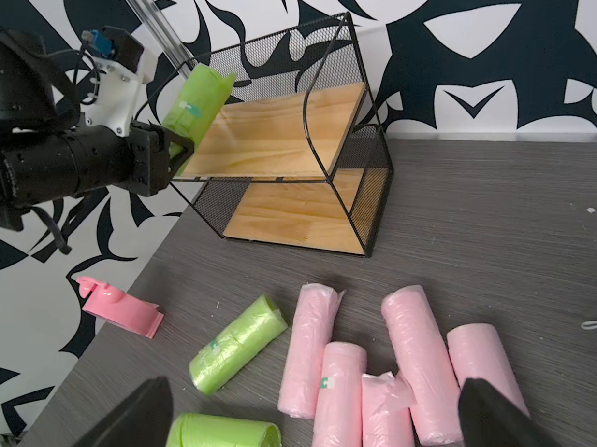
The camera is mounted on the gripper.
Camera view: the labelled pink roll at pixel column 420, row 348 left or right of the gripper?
right
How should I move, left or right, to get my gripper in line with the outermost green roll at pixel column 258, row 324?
left
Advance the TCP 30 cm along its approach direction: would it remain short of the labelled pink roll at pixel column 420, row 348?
no
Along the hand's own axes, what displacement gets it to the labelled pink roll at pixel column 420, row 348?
right 10.0 cm / down 18.0 cm / forward 17.7 cm
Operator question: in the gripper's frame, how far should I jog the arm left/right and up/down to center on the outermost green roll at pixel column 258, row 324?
left 8.4 cm / down 23.0 cm
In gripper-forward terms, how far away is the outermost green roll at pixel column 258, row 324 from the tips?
roughly 25.8 cm
